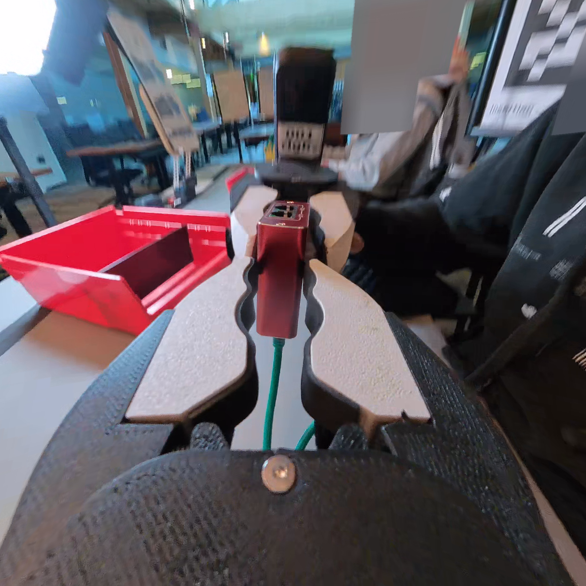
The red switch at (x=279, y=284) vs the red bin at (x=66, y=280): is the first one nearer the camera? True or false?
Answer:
True
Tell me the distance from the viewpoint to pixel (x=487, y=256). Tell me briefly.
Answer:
373 mm.
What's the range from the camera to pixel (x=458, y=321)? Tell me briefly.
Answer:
It's roughly 388 mm from the lens.
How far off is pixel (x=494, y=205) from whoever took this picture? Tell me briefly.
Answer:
Looks like 331 mm.
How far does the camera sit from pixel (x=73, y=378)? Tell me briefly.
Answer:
Around 319 mm.
